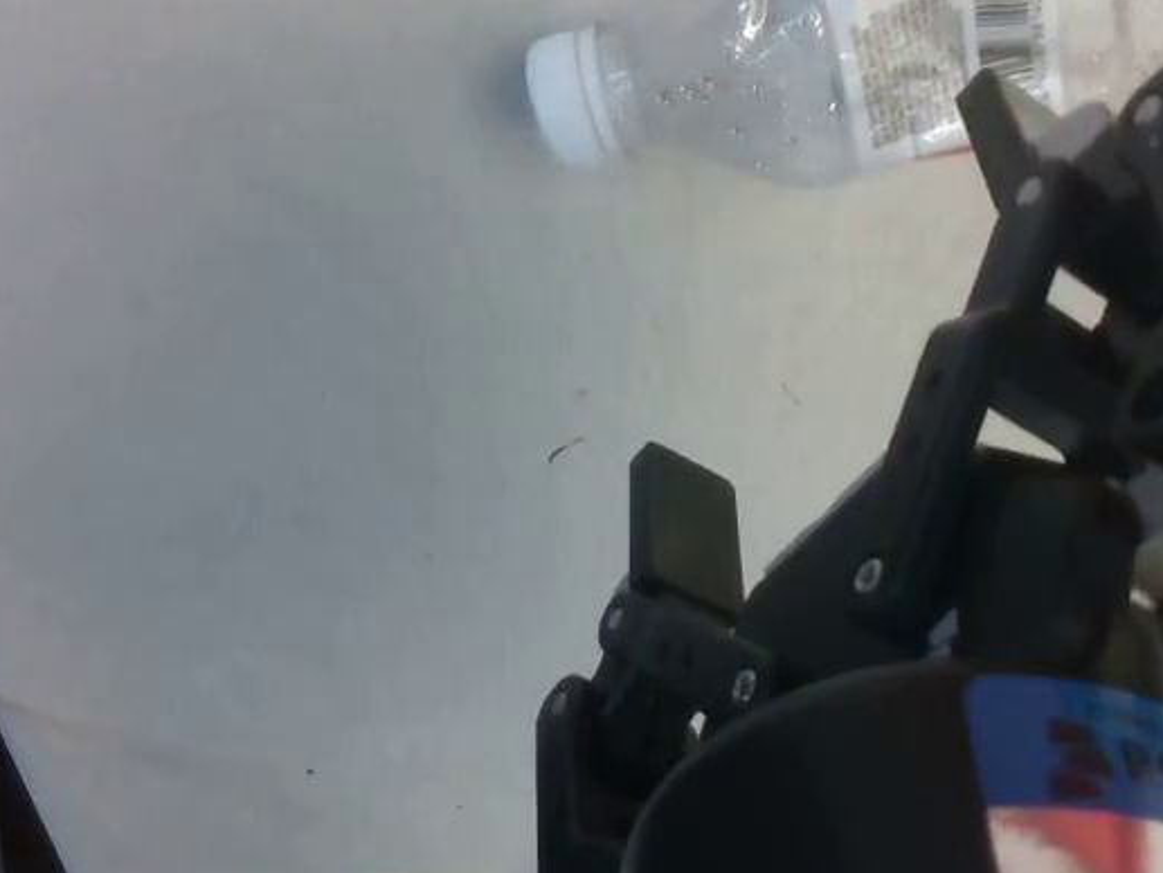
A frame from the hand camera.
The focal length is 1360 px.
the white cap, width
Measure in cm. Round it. 2 cm
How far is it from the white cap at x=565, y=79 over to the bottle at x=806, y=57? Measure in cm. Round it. 6 cm
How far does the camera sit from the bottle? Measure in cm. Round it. 30 cm
